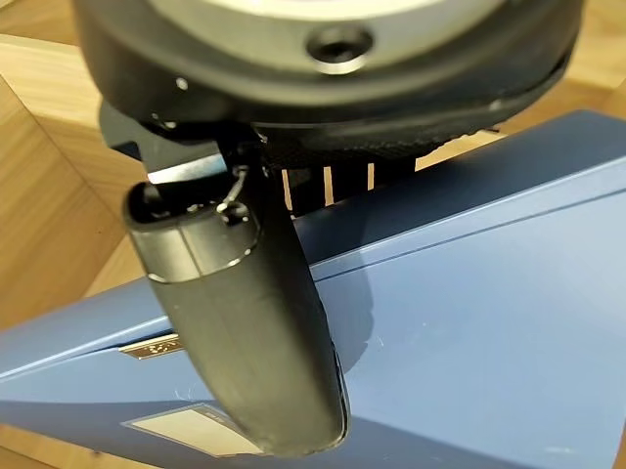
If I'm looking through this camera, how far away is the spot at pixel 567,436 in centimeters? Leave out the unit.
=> 14.4
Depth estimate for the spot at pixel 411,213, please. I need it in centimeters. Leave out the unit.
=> 8.5
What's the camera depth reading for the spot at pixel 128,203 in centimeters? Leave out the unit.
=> 6.0
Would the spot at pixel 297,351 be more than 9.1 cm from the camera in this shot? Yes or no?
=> No.
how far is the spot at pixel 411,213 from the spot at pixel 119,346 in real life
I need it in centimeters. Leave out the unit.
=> 11.0
